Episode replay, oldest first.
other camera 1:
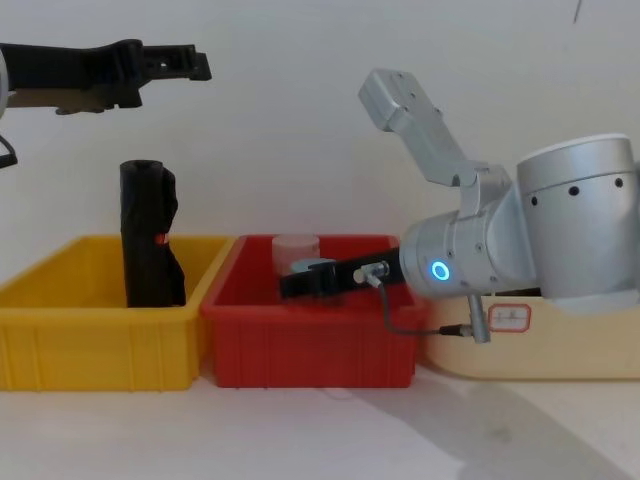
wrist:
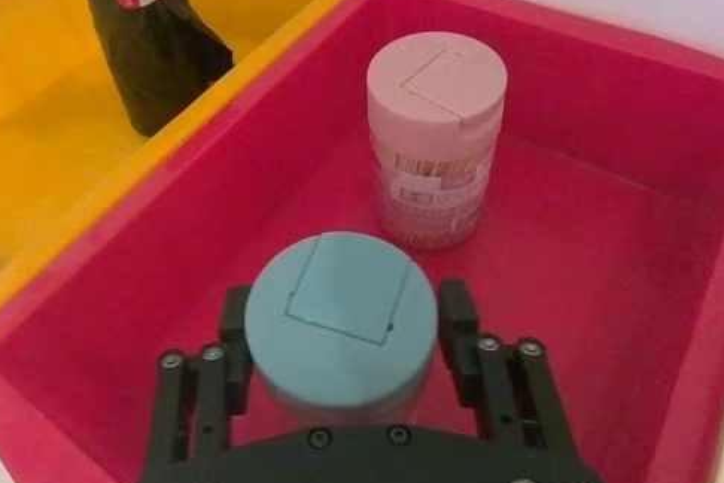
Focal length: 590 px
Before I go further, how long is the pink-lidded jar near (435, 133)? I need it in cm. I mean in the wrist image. close to 8.8 cm
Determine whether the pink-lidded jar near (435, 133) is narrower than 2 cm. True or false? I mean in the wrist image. false
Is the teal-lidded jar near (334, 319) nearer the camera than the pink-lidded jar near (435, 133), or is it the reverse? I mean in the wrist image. The teal-lidded jar sits closer.
